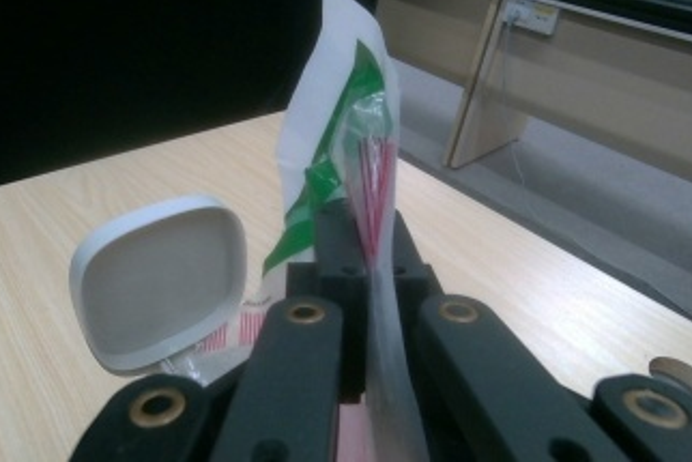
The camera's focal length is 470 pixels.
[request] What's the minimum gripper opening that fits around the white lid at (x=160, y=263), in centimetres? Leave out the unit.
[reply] 7.5
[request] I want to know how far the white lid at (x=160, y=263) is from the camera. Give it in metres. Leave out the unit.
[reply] 0.190
